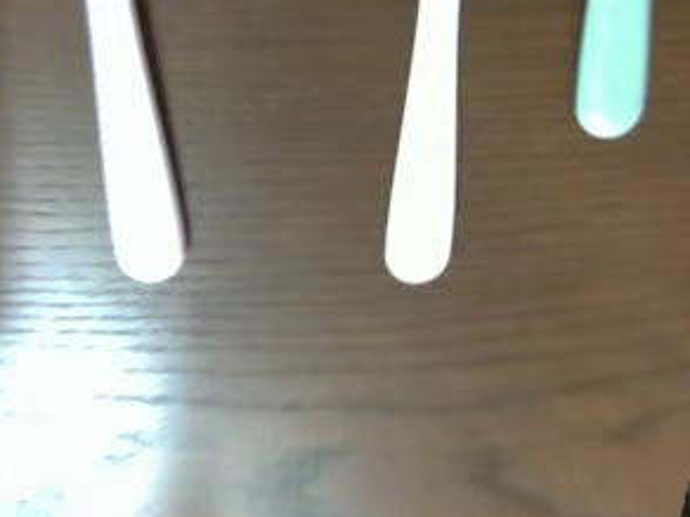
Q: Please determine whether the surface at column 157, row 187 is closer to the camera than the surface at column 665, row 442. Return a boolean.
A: true
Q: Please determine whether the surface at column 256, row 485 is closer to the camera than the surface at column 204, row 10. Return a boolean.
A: false
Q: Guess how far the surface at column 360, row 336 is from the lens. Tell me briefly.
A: Estimated at 0.271 m.
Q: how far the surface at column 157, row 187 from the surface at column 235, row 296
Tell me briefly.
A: Estimated: 0.045 m.
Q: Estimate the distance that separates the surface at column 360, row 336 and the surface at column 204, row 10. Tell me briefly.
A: Straight line: 0.120 m.
